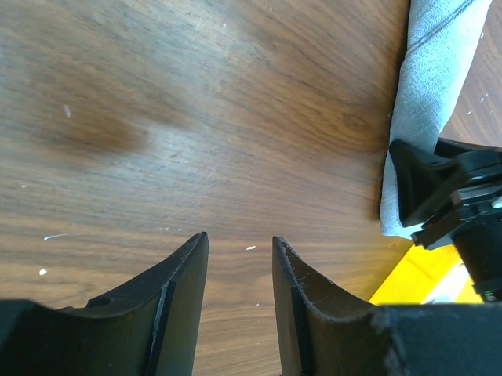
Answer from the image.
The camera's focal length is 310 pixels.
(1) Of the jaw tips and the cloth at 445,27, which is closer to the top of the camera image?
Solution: the cloth at 445,27
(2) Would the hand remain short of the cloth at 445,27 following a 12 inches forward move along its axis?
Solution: no
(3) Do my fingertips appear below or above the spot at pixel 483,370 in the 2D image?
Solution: above
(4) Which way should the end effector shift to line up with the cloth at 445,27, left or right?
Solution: right
